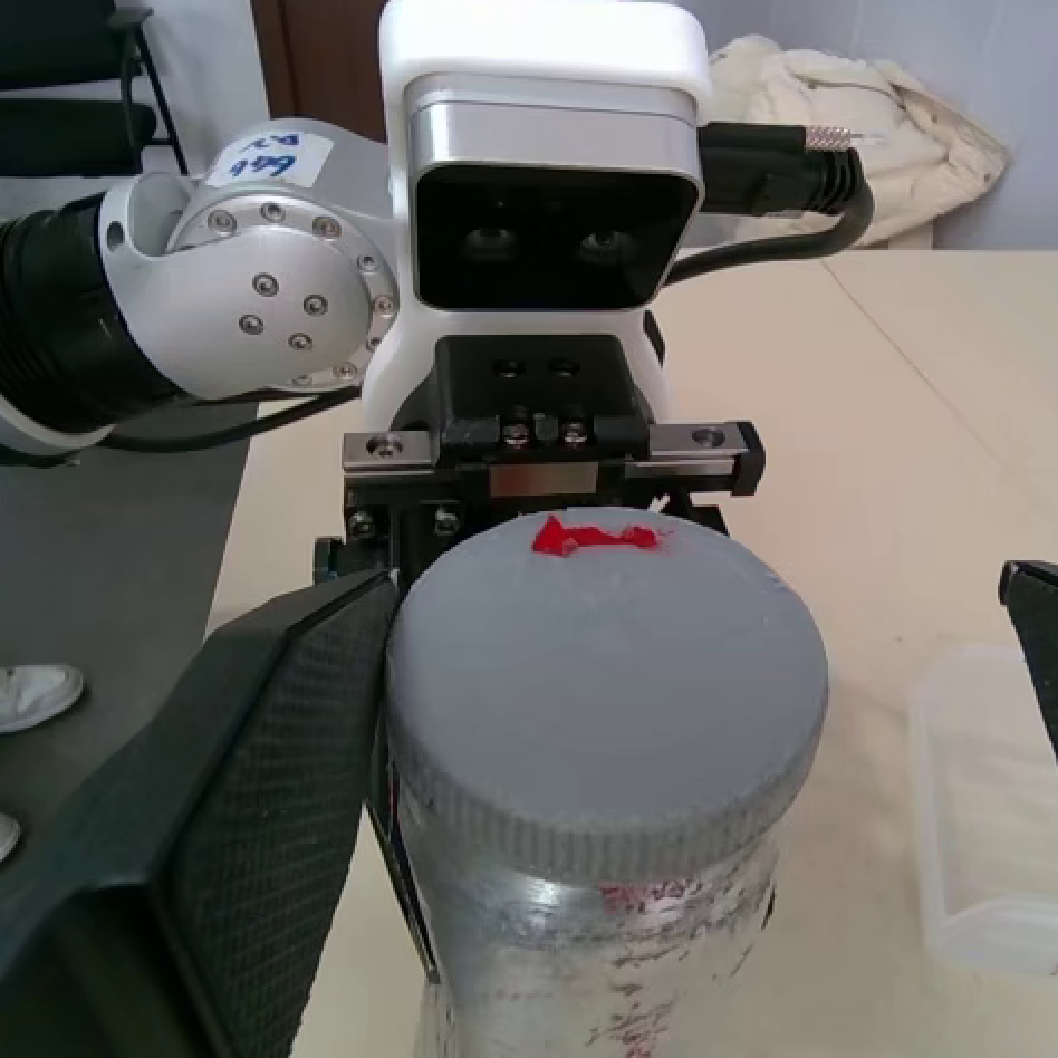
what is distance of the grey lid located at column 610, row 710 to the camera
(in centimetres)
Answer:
Around 8.5 cm.
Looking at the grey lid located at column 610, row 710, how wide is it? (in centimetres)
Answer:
4.5 cm or so.
